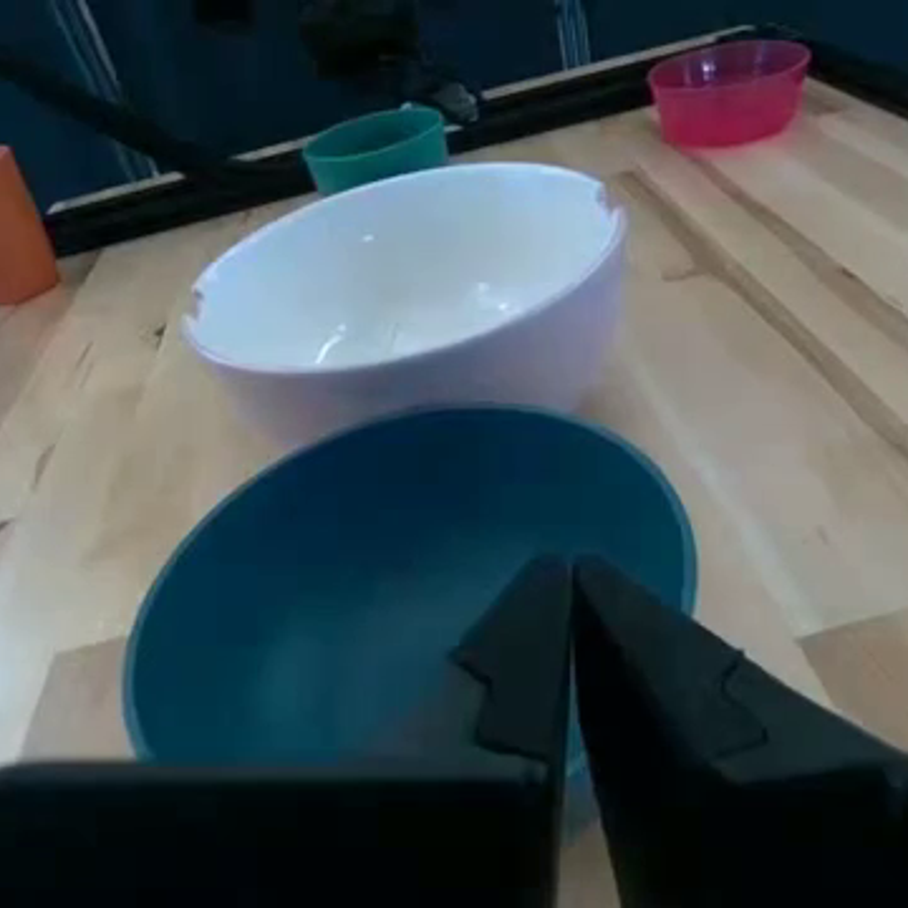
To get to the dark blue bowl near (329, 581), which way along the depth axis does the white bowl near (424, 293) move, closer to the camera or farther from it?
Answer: closer
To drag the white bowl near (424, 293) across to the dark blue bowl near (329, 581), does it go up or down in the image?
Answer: down
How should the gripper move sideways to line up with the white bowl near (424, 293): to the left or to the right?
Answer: left
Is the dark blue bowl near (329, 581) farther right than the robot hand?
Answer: no
